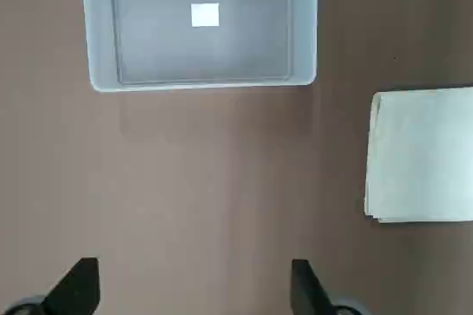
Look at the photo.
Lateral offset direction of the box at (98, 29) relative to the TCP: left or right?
Left.

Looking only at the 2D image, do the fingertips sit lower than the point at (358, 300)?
No.

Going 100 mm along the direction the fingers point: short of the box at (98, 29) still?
Yes.

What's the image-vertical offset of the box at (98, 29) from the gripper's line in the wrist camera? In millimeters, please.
193 mm up.

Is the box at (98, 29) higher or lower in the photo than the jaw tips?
Higher.

